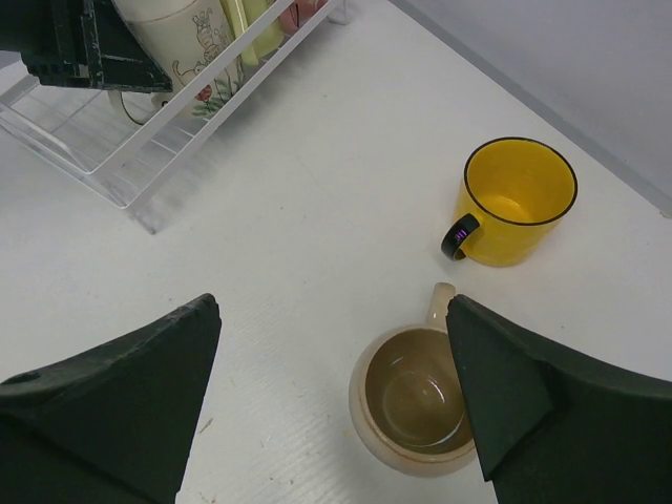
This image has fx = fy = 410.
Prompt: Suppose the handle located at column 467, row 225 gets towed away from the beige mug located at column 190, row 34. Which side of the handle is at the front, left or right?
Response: right

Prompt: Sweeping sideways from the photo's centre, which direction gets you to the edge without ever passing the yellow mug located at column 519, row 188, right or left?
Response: left

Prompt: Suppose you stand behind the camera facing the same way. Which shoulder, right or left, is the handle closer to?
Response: right

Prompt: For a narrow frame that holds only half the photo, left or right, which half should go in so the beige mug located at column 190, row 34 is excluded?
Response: right

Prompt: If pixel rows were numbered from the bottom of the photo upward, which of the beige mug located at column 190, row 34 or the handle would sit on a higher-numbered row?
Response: the beige mug

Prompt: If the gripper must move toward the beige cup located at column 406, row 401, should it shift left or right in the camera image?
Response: right

